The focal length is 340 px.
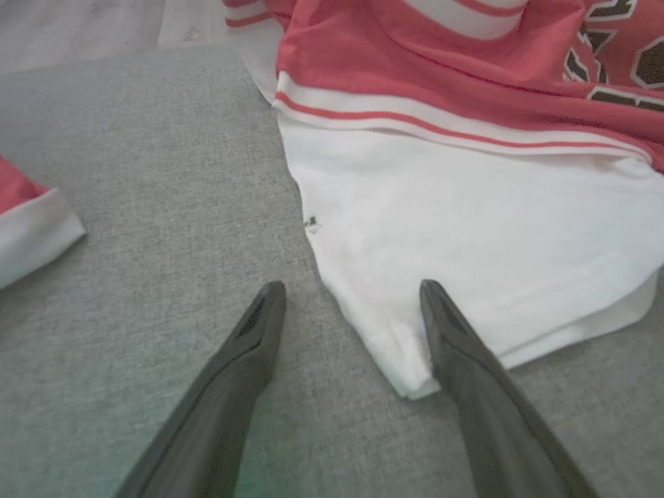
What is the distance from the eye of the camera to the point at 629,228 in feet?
0.370

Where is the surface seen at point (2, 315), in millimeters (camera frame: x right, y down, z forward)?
(-100, 20, 103)

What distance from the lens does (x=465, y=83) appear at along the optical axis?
143 millimetres

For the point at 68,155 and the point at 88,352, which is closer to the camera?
the point at 88,352

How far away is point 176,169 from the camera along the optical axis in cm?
14.5

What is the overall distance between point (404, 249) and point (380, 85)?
7.7cm

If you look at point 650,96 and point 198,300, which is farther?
point 650,96

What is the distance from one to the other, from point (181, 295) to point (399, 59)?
0.127 m

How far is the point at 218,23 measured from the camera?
1.289 metres

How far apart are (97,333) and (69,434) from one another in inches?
1.07

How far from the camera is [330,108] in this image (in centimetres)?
14.6

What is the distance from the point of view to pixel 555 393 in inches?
3.43

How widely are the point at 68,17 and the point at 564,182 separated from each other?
1856 mm

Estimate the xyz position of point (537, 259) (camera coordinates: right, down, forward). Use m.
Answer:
(0.070, 0.003, 0.111)

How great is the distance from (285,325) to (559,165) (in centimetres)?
12.7

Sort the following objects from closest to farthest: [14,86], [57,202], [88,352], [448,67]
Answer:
[88,352] → [57,202] → [448,67] → [14,86]

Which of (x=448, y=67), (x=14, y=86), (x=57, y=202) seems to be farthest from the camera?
(x=14, y=86)

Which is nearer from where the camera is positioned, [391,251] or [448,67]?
[391,251]

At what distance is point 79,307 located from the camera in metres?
0.105

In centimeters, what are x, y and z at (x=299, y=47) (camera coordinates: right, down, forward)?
(-1.3, -8.1, 13.9)

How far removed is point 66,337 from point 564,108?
0.653 feet

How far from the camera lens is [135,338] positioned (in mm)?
98

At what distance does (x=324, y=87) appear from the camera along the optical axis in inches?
5.73
